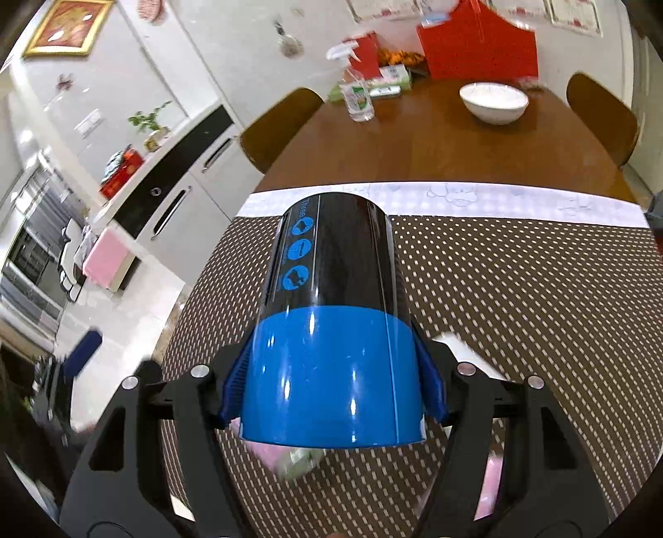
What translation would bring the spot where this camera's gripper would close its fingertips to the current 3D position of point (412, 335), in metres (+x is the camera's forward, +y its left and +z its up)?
(-0.036, -0.030, 0.005)

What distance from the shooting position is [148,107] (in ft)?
3.404

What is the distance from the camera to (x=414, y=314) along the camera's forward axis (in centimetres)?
27.6

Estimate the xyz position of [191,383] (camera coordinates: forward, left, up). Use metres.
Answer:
(0.068, 0.047, -0.043)

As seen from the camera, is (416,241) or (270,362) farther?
(416,241)

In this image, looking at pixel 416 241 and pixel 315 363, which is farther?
pixel 416 241

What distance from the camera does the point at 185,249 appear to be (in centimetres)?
111.5

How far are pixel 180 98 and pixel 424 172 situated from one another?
1.633 metres

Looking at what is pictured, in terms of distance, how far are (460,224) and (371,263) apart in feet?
0.916

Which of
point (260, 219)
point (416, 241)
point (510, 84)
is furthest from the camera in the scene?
point (510, 84)

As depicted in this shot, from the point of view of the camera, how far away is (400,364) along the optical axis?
3.09 inches

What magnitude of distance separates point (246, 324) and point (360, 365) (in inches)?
12.34

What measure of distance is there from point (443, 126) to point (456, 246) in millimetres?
342

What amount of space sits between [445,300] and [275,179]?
0.459 meters

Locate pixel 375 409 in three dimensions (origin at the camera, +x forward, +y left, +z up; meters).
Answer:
(0.065, -0.013, -0.046)

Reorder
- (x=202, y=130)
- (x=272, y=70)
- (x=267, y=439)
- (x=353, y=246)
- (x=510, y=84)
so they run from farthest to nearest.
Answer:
1. (x=202, y=130)
2. (x=272, y=70)
3. (x=510, y=84)
4. (x=353, y=246)
5. (x=267, y=439)

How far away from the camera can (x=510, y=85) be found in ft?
1.767

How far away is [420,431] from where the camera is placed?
0.068 metres

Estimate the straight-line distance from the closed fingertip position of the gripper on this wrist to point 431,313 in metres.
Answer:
0.179

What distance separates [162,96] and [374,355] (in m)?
1.819

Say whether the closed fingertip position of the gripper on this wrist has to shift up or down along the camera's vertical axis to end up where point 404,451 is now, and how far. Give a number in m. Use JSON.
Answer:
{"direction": "down", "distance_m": 0.157}

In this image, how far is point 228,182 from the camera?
4.355 feet

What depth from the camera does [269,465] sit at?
0.570ft

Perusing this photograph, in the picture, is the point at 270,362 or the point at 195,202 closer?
the point at 270,362

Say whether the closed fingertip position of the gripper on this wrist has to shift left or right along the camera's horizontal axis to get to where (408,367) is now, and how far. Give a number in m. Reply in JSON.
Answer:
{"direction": "right", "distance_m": 0.025}

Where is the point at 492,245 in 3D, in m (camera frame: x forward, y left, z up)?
(0.285, -0.207, 0.013)

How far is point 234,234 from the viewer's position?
49.2 cm
